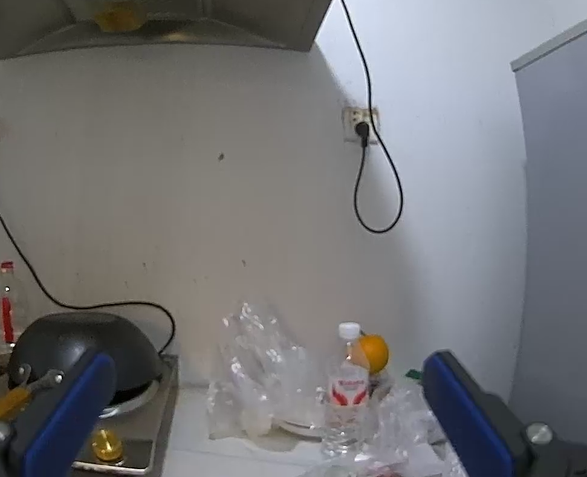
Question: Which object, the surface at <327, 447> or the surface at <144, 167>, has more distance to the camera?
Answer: The surface at <144, 167>

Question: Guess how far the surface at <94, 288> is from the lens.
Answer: About 765 millimetres

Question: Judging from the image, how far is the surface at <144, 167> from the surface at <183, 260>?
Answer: About 233 millimetres

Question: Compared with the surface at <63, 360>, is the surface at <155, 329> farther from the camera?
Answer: Yes

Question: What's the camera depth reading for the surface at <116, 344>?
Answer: About 562 millimetres

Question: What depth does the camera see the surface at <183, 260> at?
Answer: About 803 millimetres

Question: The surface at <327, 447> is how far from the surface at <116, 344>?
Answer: About 389 millimetres

